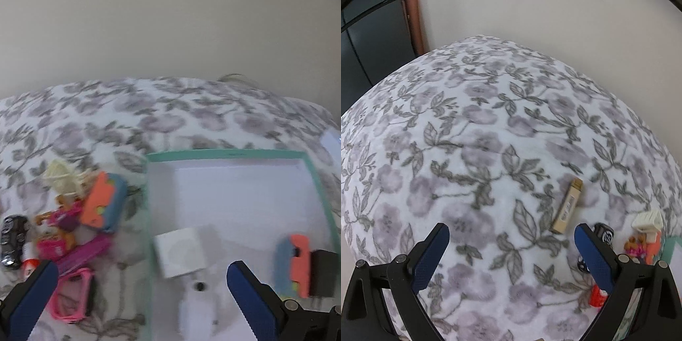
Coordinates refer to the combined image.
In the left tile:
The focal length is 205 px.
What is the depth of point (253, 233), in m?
0.205
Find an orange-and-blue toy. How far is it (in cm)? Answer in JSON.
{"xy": [105, 201], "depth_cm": 22.7}
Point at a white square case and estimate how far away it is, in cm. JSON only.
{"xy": [181, 251], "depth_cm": 18.1}
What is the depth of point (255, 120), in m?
0.290
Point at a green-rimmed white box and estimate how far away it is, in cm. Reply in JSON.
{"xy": [230, 155], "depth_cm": 23.5}
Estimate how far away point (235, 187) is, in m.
0.234
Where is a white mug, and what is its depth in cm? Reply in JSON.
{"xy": [198, 312], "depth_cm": 16.2}
